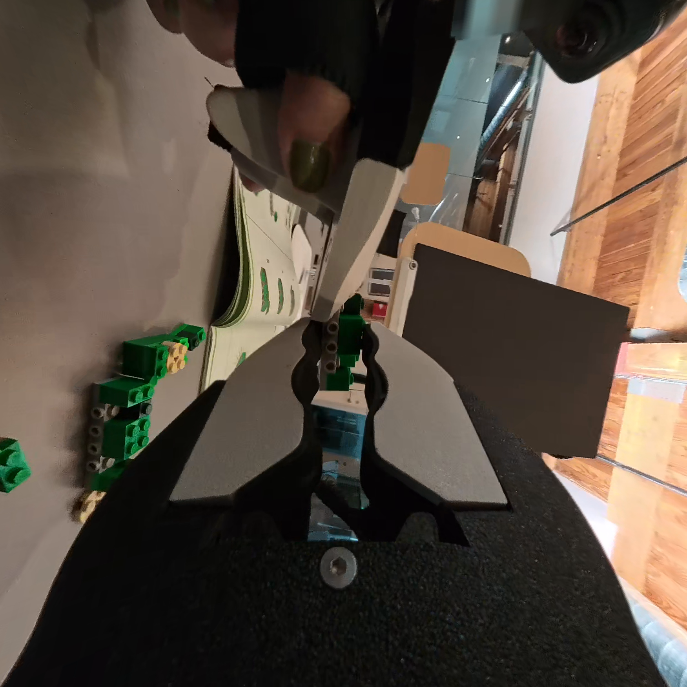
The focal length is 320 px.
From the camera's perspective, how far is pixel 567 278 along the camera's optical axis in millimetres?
3774

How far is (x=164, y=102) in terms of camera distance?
14.4 cm

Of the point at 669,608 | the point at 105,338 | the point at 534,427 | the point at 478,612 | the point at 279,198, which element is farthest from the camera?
the point at 669,608

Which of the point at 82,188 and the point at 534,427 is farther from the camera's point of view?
the point at 534,427

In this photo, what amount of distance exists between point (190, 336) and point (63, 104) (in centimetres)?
10.8

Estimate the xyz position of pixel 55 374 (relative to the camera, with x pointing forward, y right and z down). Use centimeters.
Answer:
(11.5, -10.5, 1.1)

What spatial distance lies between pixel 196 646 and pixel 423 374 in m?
0.078

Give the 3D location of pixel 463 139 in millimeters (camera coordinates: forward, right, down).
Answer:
(4008, 1502, -2550)

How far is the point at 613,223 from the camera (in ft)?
11.941

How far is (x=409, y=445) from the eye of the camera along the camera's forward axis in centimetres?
7.4

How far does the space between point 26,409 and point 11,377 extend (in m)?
0.013

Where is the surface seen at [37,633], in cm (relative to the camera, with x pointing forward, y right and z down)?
(4.5, -4.4, 4.2)

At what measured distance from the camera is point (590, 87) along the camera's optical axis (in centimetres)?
380.1

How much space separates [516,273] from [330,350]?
1.617 ft

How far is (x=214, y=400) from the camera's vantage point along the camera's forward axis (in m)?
0.085

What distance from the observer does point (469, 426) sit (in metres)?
0.079

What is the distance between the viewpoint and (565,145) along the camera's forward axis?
3861 millimetres

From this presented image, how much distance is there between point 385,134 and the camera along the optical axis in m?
0.087

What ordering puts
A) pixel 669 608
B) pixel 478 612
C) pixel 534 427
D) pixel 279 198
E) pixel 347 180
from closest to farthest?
1. pixel 478 612
2. pixel 347 180
3. pixel 279 198
4. pixel 534 427
5. pixel 669 608

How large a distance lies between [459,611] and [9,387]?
13.6 centimetres

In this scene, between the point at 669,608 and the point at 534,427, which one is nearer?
the point at 534,427

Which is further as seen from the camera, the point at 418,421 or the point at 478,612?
the point at 418,421

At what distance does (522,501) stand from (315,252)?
1.967ft
